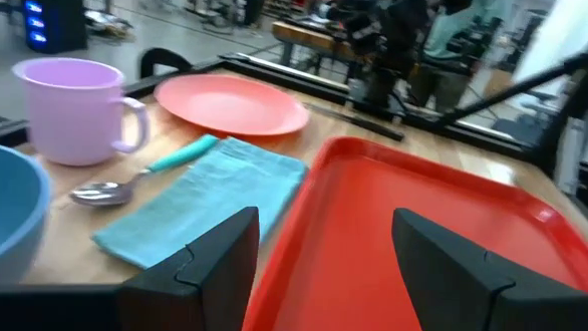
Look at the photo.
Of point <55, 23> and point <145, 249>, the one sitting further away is point <55, 23>.
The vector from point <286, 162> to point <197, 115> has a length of 6.8 in.
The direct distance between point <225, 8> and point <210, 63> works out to 190.0 in.
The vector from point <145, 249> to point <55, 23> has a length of 140.8 in.
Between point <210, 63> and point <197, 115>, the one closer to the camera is point <197, 115>.
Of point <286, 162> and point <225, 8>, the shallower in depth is point <286, 162>.
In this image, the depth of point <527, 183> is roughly 23.2 in.
